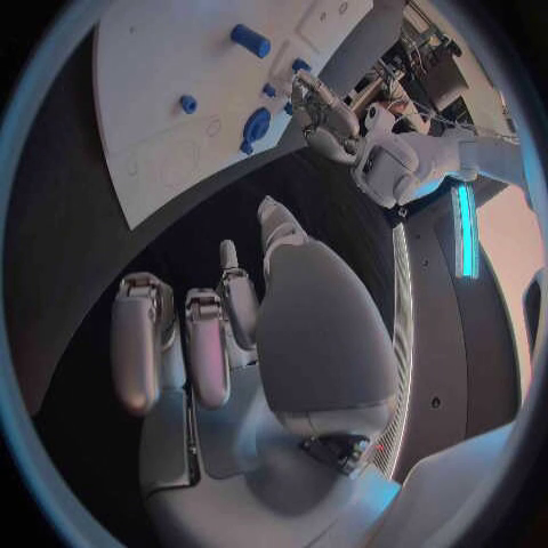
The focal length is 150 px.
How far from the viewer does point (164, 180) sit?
0.16m

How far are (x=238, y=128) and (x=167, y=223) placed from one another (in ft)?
0.61

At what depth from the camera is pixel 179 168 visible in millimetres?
173

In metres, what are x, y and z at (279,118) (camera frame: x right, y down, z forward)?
(0.021, -0.275, 0.272)

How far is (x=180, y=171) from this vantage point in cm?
18.0

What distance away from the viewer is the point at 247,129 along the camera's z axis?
0.22 meters

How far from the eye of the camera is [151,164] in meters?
0.13

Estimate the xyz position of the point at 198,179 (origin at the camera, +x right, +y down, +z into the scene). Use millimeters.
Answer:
(-123, -129, 229)

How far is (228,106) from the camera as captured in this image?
0.16 metres

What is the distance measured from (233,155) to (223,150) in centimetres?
4.2

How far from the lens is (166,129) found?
11.0 centimetres

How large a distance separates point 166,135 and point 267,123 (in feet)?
0.63

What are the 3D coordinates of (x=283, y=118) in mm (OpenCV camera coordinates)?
(32, -288, 285)

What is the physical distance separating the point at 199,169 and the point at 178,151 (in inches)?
2.52

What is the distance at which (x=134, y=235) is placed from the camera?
18.2 centimetres

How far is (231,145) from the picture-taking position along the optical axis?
231 mm

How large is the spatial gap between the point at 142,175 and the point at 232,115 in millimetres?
141
